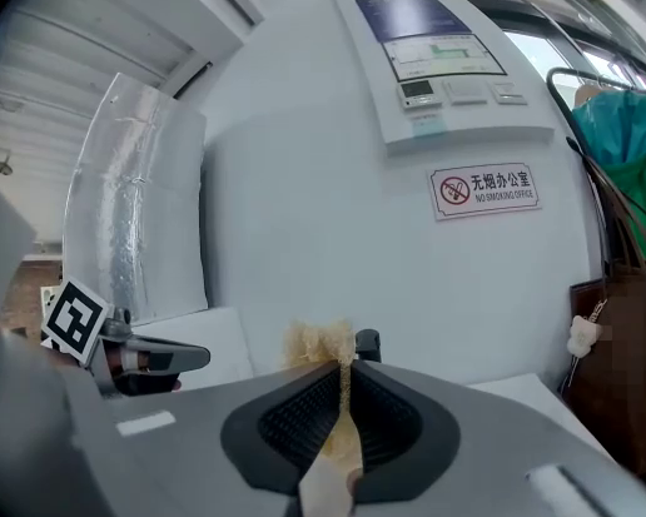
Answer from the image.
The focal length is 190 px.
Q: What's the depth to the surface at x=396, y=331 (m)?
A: It's about 0.370m away.
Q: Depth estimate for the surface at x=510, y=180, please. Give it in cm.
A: Roughly 28.2cm from the viewpoint.
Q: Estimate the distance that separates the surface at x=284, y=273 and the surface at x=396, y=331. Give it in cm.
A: It's about 30.4cm.
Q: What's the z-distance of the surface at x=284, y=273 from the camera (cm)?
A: 48.6cm, roughly.
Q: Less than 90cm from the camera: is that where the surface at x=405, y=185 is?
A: Yes.
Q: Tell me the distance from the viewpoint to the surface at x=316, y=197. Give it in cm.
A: Maybe 46.4cm.
